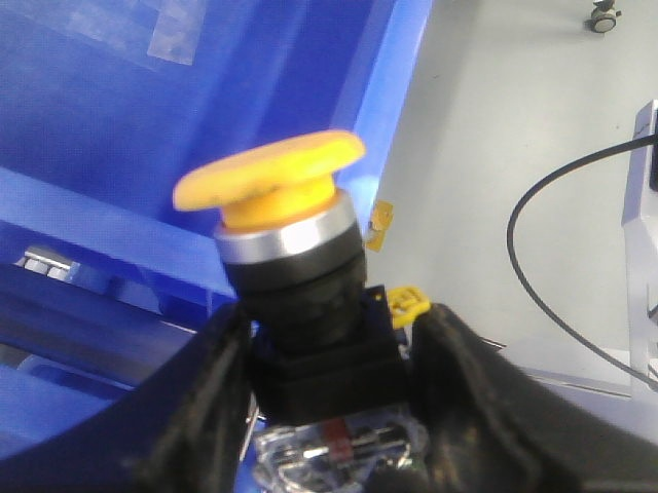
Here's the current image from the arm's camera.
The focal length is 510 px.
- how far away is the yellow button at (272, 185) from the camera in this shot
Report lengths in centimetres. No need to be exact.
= 9
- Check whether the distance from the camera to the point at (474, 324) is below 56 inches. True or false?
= True
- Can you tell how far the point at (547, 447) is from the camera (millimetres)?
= 60
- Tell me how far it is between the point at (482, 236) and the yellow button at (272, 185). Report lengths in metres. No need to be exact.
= 1.11
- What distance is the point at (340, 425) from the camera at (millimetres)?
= 106
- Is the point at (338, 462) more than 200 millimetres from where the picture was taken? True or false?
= False
